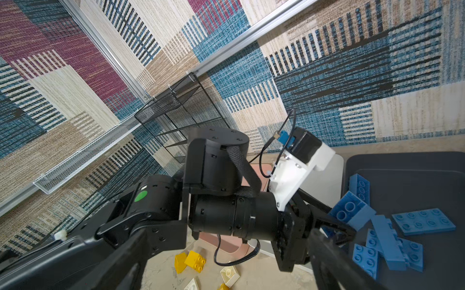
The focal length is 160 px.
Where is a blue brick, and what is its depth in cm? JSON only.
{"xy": [394, 259], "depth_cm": 22.6}
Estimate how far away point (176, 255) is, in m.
0.475
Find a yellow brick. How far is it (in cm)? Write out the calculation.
Pixel: (194, 261)
Edge pixels: (187, 256), (203, 266)
Apparent span = √((203 - 187)² + (266 - 256)²) = 19 px
Physical span ≈ 4.8 cm
Depth = focal length × physical span / apparent span = 160 × 4.8 / 19 = 40.4 cm
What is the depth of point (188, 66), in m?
0.601
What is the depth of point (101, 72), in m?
0.721
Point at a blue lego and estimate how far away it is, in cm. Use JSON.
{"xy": [409, 221], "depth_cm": 28.0}
